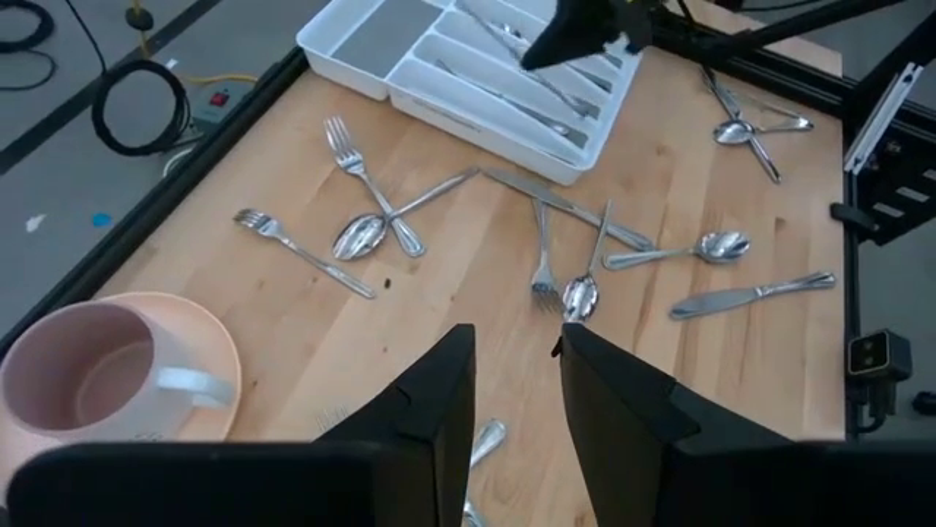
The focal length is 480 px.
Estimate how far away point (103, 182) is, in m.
1.412
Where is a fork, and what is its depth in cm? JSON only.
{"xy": [348, 158], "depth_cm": 54.1}
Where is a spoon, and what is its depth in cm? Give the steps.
Location: (720, 248)
Edges: (606, 255), (749, 245)
Span in the image = √((749 - 606)² + (255 - 245)²) = 143 px
Physical span ≈ 17.1 cm
Distance = focal length · physical span / span in the image = 480 · 17.1 / 143 = 57.4 cm
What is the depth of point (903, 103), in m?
0.675
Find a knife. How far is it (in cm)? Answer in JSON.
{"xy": [710, 302], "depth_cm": 52.1}
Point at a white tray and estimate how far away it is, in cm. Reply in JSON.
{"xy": [375, 43], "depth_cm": 63.7}
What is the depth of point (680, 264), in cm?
54.4
